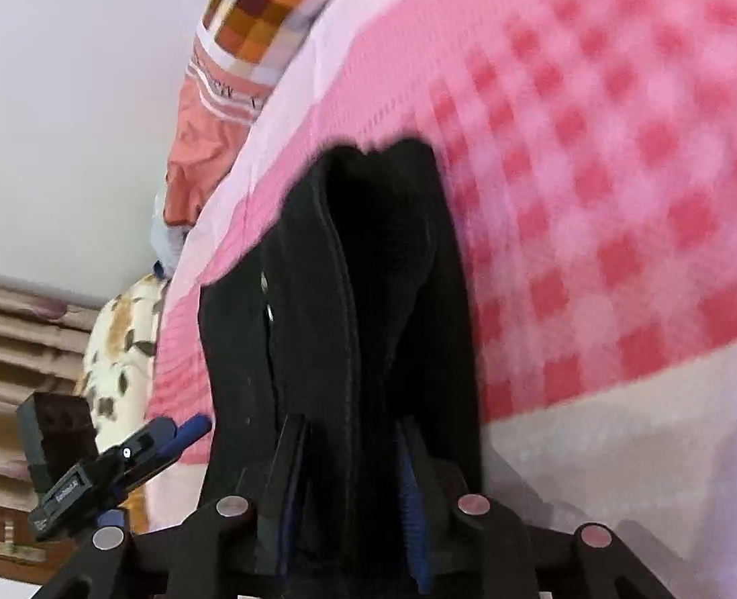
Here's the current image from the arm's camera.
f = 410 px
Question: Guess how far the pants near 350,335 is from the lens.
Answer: 5in

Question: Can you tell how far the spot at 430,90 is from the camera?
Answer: 8in

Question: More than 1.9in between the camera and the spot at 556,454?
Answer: yes

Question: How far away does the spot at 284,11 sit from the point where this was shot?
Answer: 15in

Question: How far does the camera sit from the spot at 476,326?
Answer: 6in

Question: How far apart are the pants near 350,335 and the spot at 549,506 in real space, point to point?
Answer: 3in

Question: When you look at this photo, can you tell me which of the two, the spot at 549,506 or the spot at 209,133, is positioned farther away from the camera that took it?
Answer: the spot at 209,133

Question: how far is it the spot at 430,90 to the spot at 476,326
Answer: 5in

